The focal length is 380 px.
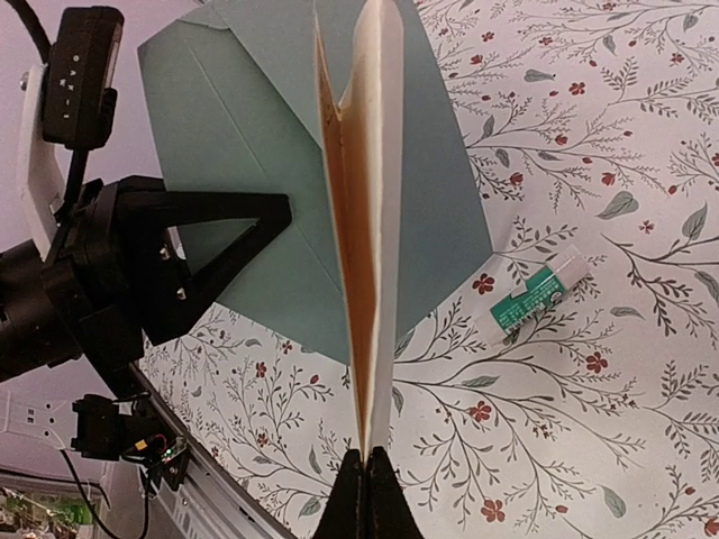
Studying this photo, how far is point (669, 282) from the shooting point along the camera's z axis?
19.7cm

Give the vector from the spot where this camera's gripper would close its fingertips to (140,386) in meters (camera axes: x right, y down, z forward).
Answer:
(-0.088, -0.005, 0.036)

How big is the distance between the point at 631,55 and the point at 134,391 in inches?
17.15

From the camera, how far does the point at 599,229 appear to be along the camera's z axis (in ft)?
0.786

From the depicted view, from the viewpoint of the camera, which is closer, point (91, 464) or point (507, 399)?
point (507, 399)

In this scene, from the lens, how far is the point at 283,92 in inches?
5.67

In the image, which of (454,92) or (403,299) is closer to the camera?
(403,299)

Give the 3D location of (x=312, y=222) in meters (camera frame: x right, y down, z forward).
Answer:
(-0.023, -0.021, 0.185)

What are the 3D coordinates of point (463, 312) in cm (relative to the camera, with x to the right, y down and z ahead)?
(7.9, 3.5, 28.6)

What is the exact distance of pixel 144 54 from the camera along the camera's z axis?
0.117m

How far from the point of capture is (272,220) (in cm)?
17.4

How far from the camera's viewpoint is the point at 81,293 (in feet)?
0.332

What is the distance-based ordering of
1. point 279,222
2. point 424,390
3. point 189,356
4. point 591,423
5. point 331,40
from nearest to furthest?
point 331,40, point 279,222, point 591,423, point 424,390, point 189,356

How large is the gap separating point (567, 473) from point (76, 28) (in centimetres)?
33.3

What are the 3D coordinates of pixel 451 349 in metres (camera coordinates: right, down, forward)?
(0.068, 0.063, 0.282)

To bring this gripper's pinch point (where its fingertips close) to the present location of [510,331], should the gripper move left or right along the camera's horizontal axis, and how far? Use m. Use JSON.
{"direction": "right", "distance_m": 0.101}

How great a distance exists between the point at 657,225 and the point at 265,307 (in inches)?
10.39

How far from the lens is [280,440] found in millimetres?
351

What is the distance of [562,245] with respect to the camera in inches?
10.01

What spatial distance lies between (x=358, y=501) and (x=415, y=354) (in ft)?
0.774

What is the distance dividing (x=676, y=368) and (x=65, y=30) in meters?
0.343

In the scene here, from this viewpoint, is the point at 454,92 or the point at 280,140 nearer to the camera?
the point at 280,140

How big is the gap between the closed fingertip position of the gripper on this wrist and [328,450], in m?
0.249

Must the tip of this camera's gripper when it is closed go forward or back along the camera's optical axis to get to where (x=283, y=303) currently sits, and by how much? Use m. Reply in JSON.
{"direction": "forward", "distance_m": 0.105}

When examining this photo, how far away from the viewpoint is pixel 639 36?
0.252 metres

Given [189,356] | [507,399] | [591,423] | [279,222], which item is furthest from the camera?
[189,356]

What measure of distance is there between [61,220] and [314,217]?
11.7cm
